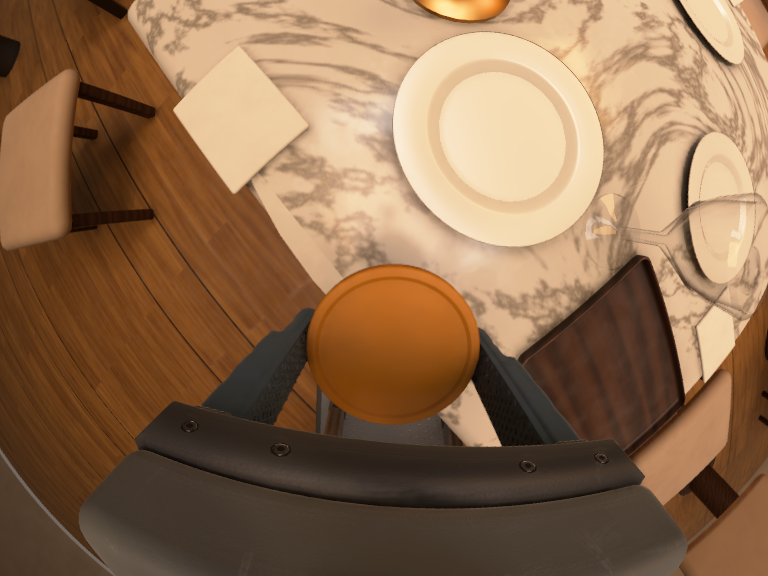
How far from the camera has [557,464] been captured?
65 mm

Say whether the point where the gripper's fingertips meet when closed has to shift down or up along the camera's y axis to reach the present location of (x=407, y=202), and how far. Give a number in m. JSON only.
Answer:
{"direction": "up", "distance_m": 0.125}

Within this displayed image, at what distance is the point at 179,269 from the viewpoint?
1.134m

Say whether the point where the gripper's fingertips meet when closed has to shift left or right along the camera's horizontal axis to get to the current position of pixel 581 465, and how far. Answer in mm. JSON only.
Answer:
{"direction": "right", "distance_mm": 46}

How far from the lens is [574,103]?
299 millimetres

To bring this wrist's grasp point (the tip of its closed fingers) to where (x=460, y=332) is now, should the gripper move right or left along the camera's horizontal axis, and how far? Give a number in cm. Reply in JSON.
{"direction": "right", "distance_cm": 3.6}

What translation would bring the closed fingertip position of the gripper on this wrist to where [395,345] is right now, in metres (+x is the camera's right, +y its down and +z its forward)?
(0.001, 0.000, -0.036)

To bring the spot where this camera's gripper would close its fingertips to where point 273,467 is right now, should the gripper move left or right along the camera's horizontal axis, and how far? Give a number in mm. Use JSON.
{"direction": "left", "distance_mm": 28}

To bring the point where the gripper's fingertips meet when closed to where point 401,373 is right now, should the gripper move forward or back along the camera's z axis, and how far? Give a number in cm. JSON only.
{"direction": "back", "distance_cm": 3.2}

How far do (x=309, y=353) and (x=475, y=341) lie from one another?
89 millimetres

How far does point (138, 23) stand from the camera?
0.281m

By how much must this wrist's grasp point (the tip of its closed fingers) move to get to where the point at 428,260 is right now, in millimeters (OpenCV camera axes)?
(45, -62, 156)

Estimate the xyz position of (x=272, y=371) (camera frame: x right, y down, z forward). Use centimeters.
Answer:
(-4.4, 3.3, 11.9)

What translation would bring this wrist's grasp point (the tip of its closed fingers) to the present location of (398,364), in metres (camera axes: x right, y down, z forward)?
(0.003, 0.011, -0.033)

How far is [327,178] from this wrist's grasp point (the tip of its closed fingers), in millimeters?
215

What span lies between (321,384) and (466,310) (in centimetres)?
8.9

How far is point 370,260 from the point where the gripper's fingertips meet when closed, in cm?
17.0

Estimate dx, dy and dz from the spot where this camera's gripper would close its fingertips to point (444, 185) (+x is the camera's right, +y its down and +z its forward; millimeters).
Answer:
(59, -139, 122)

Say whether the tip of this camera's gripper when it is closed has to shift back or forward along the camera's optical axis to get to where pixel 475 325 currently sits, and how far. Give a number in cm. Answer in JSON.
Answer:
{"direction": "back", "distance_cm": 4.1}

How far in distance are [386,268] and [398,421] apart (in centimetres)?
9.0
